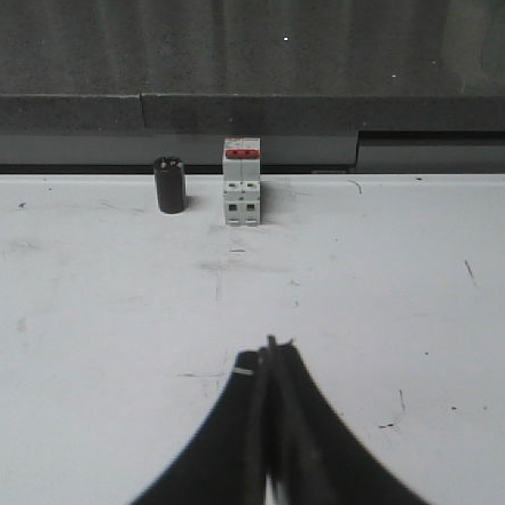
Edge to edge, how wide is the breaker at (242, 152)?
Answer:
roughly 0.034 m
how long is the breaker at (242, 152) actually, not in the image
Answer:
roughly 0.084 m
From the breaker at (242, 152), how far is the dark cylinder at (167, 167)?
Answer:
roughly 0.076 m
